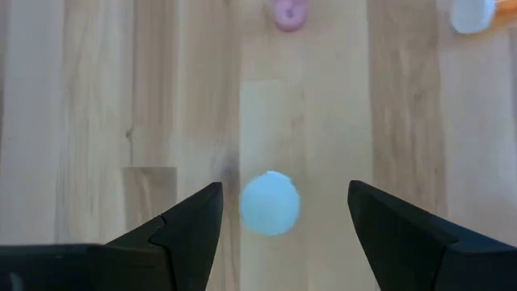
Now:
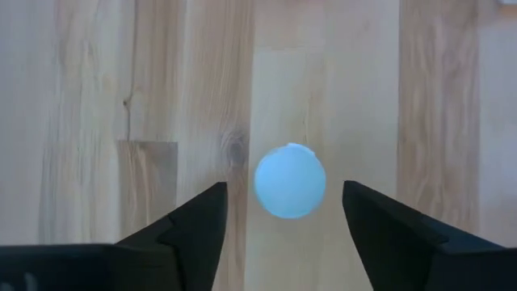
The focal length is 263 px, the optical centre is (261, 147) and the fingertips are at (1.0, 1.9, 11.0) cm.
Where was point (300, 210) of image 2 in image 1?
[282, 228]
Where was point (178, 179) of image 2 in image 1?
[178, 198]
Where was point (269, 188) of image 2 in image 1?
[255, 210]
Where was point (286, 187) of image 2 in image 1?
[267, 210]
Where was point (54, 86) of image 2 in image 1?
[63, 123]
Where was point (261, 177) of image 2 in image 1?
[245, 202]
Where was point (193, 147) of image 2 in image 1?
[190, 170]
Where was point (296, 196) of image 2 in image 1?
[275, 218]
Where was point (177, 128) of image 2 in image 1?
[174, 154]
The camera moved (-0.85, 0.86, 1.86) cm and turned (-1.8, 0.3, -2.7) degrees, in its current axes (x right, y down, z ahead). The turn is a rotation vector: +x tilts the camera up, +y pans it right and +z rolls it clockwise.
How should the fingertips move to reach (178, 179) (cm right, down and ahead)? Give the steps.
Match in image 1: (178, 198)
Lens distortion: small
Without the rotation = (178, 198) rotated by (1.8, -0.3, 2.7) degrees = (175, 186)
Disparity in y = 186 - 179 = 7 px, too small to triangulate
Depth by eye ~ 16.0 cm
Right of the camera = (x - centre x) * depth / focal length = (178 - 261) * 16.0 / 263 = -5.0 cm
Down from the camera = (y - centre y) * depth / focal length = (179 - 147) * 16.0 / 263 = 1.9 cm
From the fingertips = (right, down, depth) - fingertips = (-5.0, 1.9, 16.0) - (1.0, 1.9, 11.0) = (-6.0, 0.0, 5.0) cm
Between the fingers? no
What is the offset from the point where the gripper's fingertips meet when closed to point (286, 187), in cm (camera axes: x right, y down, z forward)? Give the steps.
Match in image 1: (267, 210)
Lens distortion: small
Without the rotation = (267, 210) rotated by (1.8, -0.3, 2.7) degrees = (263, 202)
Disparity in x = 263 - 286 = -23 px
Pixels from centre = 263 - 261 = 2 px
Depth = (focal length * move right - pixels from centre * move ahead) / disparity = (263 * (-0.85) - 2 * 1.86) / (-23) = (-223.55 - 3.72) / (-23) = -227.27 / (-23) = 9.9 cm
Right of the camera = (x - centre x) * depth / focal length = (286 - 261) * 9.9 / 263 = 0.9 cm
Down from the camera = (y - centre y) * depth / focal length = (187 - 147) * 9.9 / 263 = 1.5 cm
From the fingertips = (right, down, depth) - fingertips = (0.9, 1.5, 9.9) - (1.0, 1.9, 11.0) = (-0.1, -0.4, -1.1) cm
Between the fingers? yes
